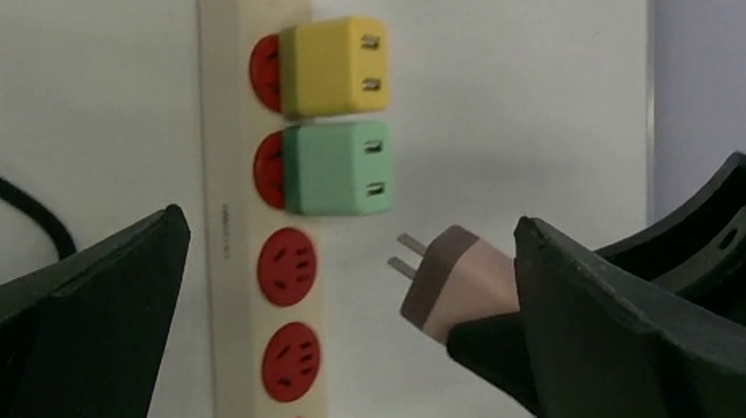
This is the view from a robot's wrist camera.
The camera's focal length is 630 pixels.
Q: For the strip to come early in a sideways sweep across the picture, which side should the sweep start on, left or right?
A: left
Q: If a pointer landed on the green adapter near (339, 170) when it was meant for the plug, which direction would correct it, left or right?
A: right
Q: Splitting the picture with one vertical line so the plug and the yellow adapter near (331, 66) land on different sides, which side gets the plug: left or right?
A: right
Q: Which way should the camera turn, right or left, for the strip to leave the frame before whatever is at the centre of the current view does?
A: right
Q: If y grows downward from the top of the photo, does the plug have a smaller y than the yellow adapter near (331, 66)?
A: no
Q: Working up from the photo's lower edge, would the yellow adapter near (331, 66) be met later than the strip?
A: yes
